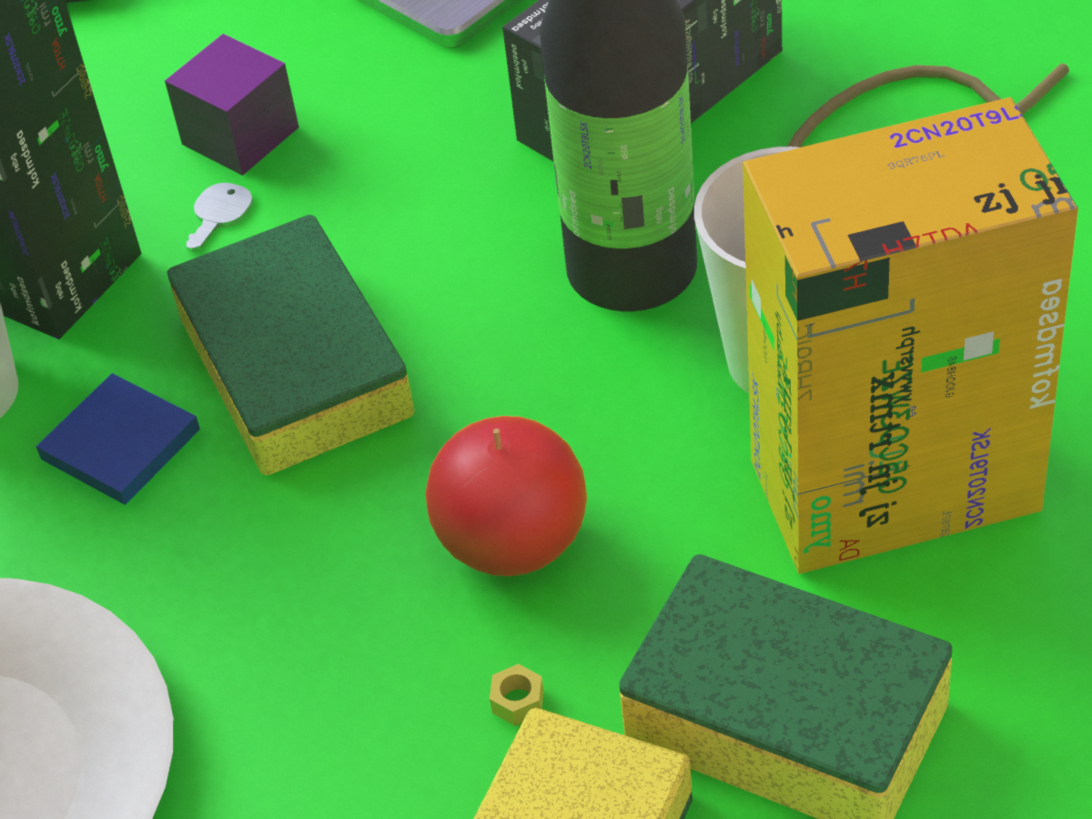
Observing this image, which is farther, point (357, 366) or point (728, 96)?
point (728, 96)

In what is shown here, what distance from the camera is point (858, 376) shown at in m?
0.85

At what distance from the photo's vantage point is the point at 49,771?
0.90 m

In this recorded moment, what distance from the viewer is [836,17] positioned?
1.16 metres

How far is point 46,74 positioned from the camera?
3.228 ft

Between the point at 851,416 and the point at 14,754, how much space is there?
0.35 metres

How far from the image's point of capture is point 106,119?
1157 mm

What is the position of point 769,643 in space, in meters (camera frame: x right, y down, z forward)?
(0.083, 0.087, 0.866)

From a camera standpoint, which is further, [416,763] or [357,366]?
[357,366]

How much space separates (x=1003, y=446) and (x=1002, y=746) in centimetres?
11.7

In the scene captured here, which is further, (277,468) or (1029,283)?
(277,468)

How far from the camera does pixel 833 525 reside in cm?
91.7

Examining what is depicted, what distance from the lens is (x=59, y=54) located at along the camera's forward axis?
0.99m

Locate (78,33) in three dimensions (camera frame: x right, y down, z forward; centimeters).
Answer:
(-24.2, -19.5, 120.4)

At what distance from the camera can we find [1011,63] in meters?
1.13

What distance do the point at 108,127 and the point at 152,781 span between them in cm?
39.8
